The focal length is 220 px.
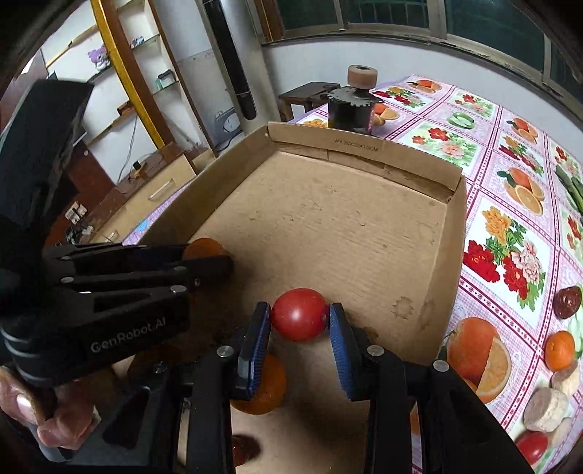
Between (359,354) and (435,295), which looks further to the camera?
(435,295)

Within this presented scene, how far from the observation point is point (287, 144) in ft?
0.74

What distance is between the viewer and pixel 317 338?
12.6 centimetres

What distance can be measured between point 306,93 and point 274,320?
56.97 inches

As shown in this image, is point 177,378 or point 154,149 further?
point 154,149

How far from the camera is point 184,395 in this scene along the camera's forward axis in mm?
62

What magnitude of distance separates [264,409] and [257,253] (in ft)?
0.36

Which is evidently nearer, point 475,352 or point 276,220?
point 475,352

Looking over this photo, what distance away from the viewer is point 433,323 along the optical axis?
0.326 ft

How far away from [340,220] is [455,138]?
0.23 meters

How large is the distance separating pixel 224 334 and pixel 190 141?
2.09 meters

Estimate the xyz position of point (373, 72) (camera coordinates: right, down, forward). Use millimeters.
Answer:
(81, -191, 174)

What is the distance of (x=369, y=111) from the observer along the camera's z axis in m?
0.21

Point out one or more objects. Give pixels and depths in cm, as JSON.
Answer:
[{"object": "tomato", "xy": [300, 314], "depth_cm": 10.7}]

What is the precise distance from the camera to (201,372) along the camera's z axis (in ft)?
0.21

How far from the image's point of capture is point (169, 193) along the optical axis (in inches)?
57.67

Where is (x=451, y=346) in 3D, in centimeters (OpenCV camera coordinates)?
(9.9, 6.1, 10.9)

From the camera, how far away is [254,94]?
144.3 cm
